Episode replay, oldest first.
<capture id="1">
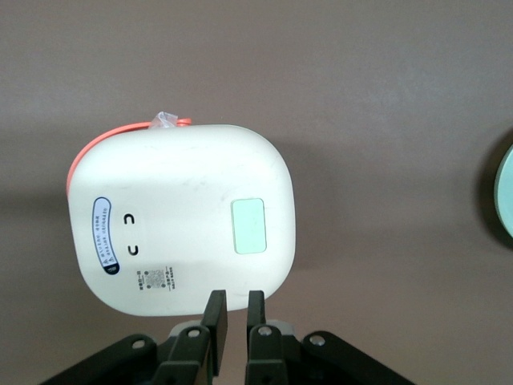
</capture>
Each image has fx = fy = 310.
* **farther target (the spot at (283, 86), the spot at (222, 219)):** the spot at (283, 86)
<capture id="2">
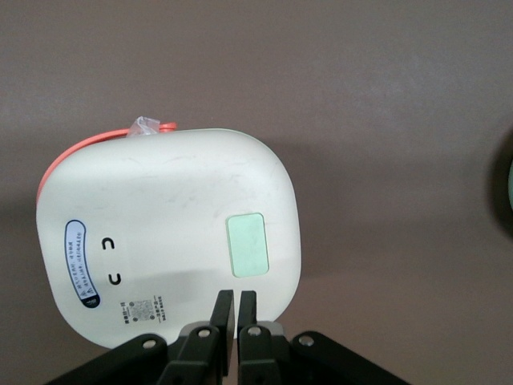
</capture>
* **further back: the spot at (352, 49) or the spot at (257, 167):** the spot at (352, 49)
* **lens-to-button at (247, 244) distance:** 211mm
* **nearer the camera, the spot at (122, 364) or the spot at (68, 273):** the spot at (122, 364)
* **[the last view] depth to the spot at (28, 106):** 365mm
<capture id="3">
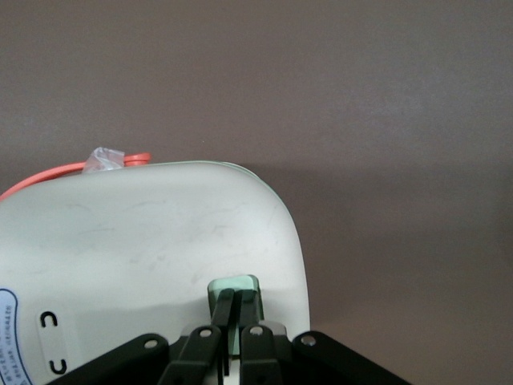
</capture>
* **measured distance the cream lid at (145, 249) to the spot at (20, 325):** 74mm
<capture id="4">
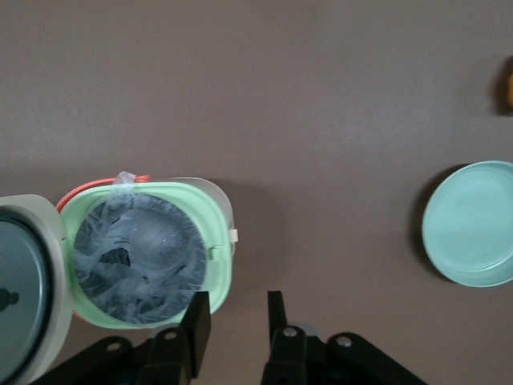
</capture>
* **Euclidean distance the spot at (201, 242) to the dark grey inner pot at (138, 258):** 66mm
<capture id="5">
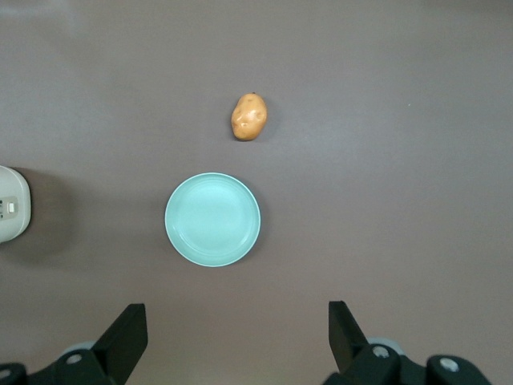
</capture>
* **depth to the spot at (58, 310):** 686mm
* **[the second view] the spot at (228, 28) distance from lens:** 360mm
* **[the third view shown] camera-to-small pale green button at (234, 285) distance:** 153mm
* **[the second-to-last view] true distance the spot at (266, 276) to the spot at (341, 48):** 376mm
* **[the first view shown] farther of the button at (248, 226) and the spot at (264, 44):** the spot at (264, 44)
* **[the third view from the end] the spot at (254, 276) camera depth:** 154mm
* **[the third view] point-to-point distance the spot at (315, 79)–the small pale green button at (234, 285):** 247mm
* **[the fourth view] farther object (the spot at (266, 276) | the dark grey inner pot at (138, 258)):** the spot at (266, 276)
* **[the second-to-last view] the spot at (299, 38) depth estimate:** 463mm
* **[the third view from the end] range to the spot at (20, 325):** 151mm
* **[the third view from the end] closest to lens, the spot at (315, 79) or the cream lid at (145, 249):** the cream lid at (145, 249)
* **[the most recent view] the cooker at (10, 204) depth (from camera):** 591mm
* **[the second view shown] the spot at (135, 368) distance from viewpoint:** 94mm
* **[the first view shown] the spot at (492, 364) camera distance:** 475mm
